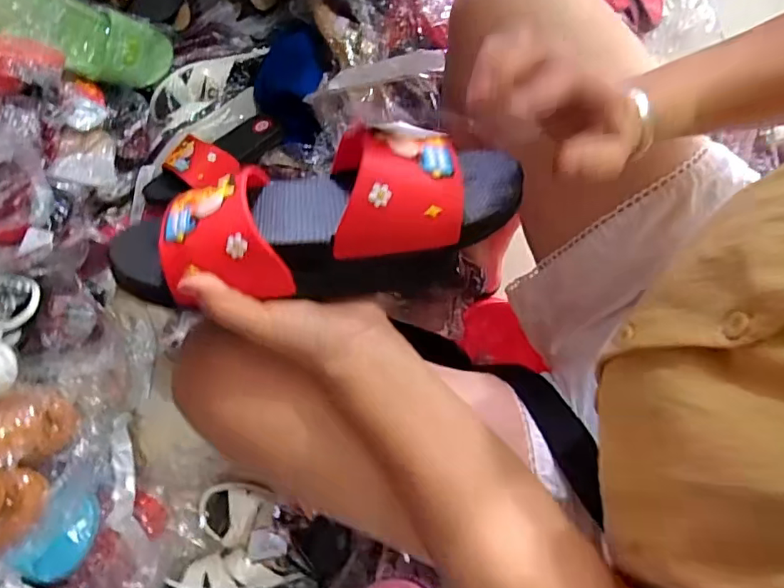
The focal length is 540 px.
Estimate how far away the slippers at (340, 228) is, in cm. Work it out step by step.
Edges: (114, 238), (510, 220)
Real size: about 24.0 cm
Size in the image = sqrt((510 - 114)^2 + (238 - 220)^2) = 396 px
Depth = focal length * real size / size in the image = 540 * 24.0 / 396 = 32.7 cm
